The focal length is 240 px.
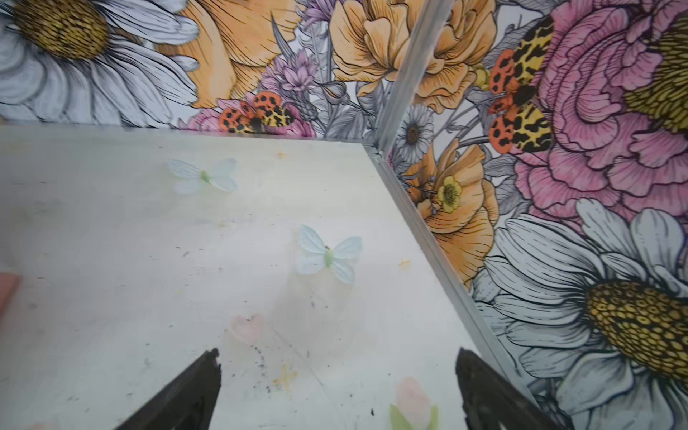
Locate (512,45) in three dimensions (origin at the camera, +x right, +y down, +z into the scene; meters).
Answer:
(0.251, -0.245, 0.346)

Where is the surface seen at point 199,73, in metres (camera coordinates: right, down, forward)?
(-0.244, -0.254, 0.426)

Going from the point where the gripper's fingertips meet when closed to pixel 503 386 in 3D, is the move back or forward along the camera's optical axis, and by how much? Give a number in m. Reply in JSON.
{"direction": "back", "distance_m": 0.024}

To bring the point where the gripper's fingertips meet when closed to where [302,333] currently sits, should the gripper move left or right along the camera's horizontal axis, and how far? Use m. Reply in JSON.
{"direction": "left", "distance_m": 0.039}

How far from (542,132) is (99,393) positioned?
0.555m

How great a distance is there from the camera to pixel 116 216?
0.318 metres

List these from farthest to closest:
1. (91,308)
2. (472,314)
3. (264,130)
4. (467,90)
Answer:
(264,130)
(467,90)
(472,314)
(91,308)

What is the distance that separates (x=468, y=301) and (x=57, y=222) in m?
0.588

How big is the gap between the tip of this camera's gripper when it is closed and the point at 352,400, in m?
0.202

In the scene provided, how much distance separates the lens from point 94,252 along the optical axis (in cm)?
28.2

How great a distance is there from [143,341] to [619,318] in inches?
19.93

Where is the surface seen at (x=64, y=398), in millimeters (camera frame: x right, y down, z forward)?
(-233, 136, 205)

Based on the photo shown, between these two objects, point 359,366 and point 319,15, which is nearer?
point 359,366

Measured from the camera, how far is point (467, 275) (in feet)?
1.460

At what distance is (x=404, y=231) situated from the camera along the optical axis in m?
0.431

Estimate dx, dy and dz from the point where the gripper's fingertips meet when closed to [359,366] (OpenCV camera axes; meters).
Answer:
(0.026, 0.098, 0.183)

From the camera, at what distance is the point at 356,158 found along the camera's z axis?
537 mm

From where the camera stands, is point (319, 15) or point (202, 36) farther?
point (319, 15)

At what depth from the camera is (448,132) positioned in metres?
0.460

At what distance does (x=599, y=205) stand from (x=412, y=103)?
382 millimetres

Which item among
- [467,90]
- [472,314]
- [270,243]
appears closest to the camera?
[270,243]

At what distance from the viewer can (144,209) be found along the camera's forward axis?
1.096 ft

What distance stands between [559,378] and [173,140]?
0.688 meters

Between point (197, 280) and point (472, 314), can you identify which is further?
point (472, 314)

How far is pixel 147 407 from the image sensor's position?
0.066 metres

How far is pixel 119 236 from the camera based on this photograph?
0.301 m

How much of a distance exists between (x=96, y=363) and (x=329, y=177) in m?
0.387
